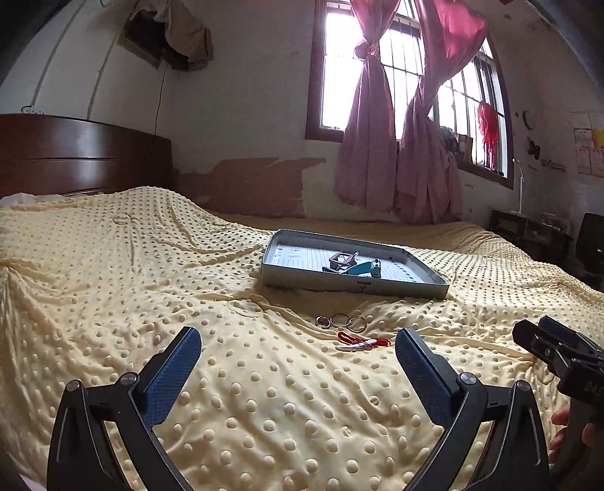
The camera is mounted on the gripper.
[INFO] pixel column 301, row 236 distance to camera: 59.1 centimetres
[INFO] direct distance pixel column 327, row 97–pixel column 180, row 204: 119.2 centimetres
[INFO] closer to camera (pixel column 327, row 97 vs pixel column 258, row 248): pixel column 258, row 248
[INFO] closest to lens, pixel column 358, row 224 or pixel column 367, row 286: pixel column 367, row 286
